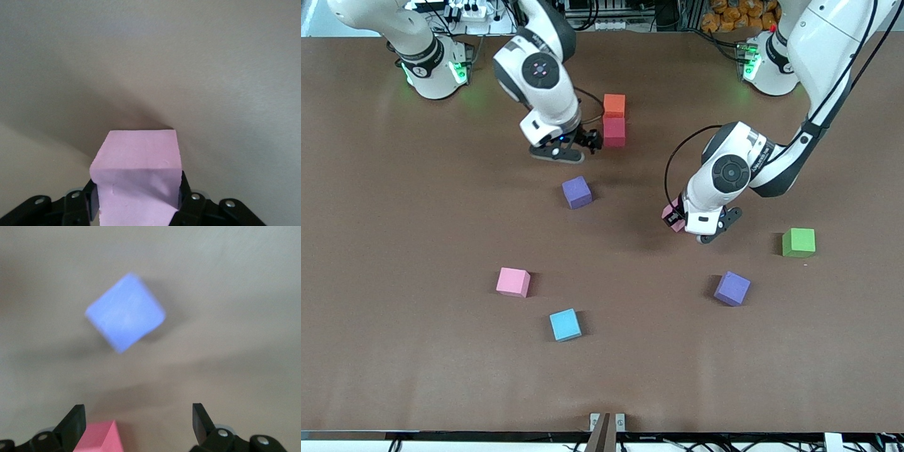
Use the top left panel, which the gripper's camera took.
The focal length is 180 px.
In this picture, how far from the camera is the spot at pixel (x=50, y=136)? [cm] Looks like 18.2 centimetres.
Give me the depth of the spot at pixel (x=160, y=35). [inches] About 5.8 inches.
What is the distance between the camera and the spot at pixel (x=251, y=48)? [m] I'd say 0.147 metres.
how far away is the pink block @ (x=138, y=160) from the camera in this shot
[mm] About 132 millimetres from the camera.
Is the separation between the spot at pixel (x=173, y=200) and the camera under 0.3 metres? Yes.
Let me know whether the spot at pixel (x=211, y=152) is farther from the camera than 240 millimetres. No.
